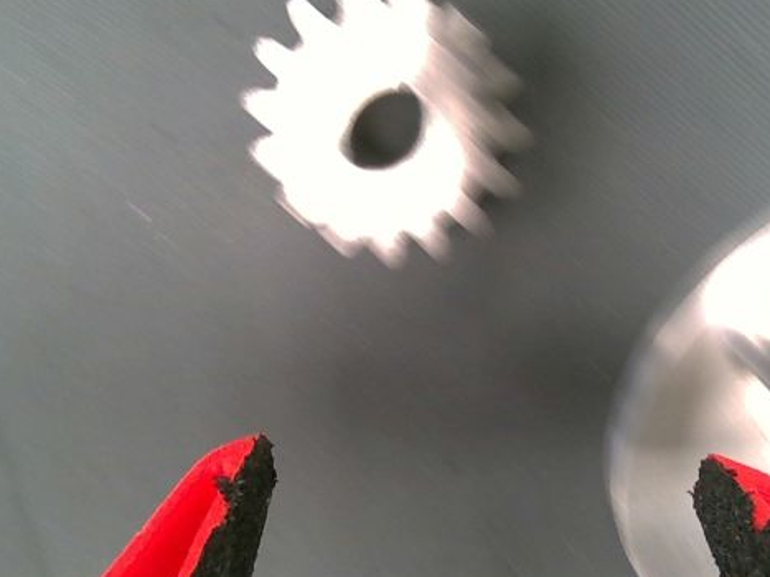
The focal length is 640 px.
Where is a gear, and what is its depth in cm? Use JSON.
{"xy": [403, 45], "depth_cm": 11.4}
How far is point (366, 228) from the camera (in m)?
0.12
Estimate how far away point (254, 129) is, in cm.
12.4
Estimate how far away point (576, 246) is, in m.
0.13
